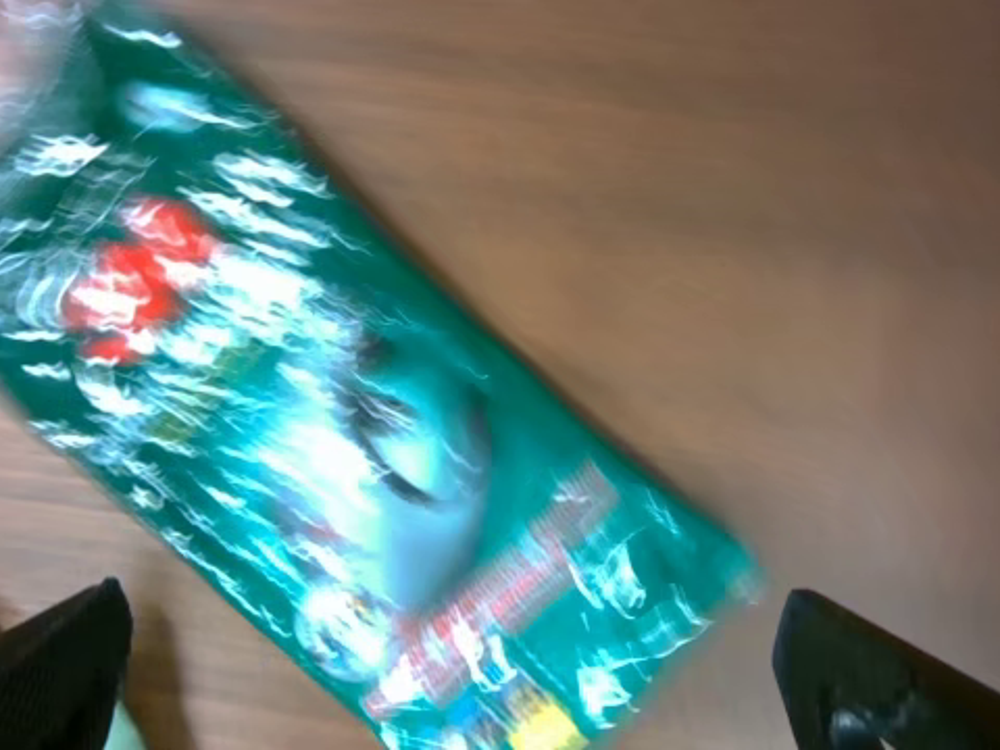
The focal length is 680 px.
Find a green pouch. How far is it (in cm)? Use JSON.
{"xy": [215, 336], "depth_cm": 22.5}
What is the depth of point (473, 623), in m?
0.221
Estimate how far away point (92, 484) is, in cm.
24.8
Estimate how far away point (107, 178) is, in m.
0.232
